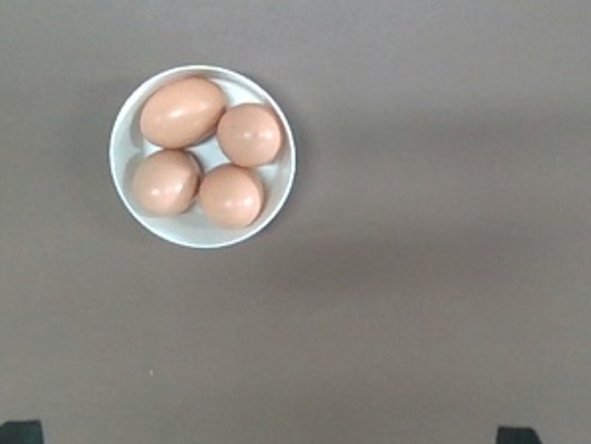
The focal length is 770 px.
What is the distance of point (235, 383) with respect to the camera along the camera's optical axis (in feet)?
1.907

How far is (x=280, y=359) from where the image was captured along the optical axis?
0.574 meters

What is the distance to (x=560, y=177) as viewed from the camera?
52.6cm

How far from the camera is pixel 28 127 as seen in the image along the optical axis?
54.0 cm

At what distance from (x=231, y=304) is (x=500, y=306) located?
7.66 inches

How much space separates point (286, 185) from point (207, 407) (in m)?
0.192

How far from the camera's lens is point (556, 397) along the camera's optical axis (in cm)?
56.8

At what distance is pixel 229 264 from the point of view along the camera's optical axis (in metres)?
0.557

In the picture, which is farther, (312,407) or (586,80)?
(312,407)

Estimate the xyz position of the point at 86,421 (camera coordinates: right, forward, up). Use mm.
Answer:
(-157, 597, -150)

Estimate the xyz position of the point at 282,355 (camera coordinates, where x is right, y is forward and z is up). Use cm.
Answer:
(-0.9, 57.3, -9.7)

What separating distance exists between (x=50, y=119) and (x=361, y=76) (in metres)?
0.218

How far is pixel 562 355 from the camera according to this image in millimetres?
559

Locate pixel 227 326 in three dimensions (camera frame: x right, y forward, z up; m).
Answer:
(-0.049, 0.570, -0.075)

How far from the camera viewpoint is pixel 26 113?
538mm

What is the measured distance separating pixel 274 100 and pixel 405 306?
175 mm

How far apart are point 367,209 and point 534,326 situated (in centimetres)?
14.9

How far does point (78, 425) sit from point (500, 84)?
1.314 feet

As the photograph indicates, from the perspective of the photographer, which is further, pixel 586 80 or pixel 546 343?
pixel 546 343

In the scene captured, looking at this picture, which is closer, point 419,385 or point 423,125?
point 423,125

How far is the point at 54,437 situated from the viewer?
0.603 metres
